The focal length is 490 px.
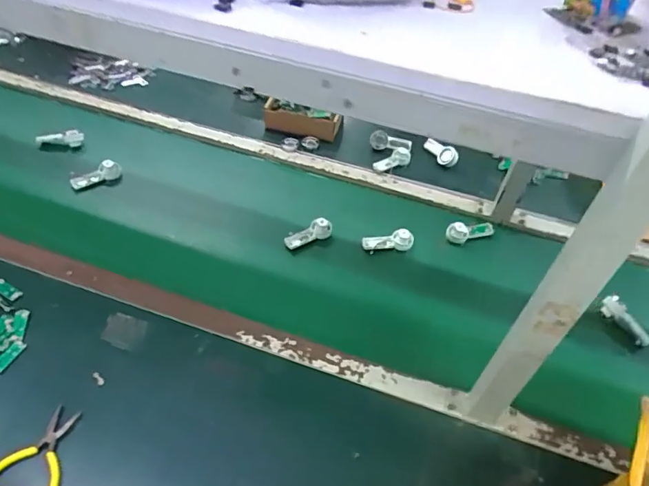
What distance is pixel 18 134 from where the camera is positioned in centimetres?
97.6

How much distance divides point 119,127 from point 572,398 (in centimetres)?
99.4

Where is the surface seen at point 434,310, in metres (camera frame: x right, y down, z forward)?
(0.186, 0.115, 0.822)

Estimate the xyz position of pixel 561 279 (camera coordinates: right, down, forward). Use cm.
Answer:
(23.1, 3.6, 47.4)

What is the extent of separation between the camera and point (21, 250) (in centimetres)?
79.7

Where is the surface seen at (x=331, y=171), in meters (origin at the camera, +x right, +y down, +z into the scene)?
(0.014, -0.153, 1.032)

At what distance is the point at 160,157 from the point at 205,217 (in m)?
0.186

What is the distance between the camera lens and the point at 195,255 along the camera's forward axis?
86.2 cm

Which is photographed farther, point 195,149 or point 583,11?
point 195,149

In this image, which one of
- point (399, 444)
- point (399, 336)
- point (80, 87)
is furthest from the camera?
point (80, 87)

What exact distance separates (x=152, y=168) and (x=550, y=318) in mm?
790

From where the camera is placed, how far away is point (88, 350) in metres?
0.697

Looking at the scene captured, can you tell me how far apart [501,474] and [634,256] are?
0.559m

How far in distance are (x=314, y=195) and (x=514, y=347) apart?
1.879 feet

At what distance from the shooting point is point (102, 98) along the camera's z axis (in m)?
1.093

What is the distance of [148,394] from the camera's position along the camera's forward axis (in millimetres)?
666

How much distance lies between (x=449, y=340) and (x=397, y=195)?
35.5 centimetres

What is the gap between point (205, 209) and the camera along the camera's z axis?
3.082ft

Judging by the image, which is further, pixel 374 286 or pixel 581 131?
pixel 374 286

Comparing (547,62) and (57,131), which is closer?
(547,62)

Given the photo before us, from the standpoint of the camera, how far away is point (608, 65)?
1.436ft

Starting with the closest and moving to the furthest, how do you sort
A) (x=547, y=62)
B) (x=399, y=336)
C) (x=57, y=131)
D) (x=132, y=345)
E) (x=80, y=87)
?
(x=547, y=62) < (x=132, y=345) < (x=399, y=336) < (x=57, y=131) < (x=80, y=87)

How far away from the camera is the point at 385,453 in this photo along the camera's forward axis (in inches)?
24.75
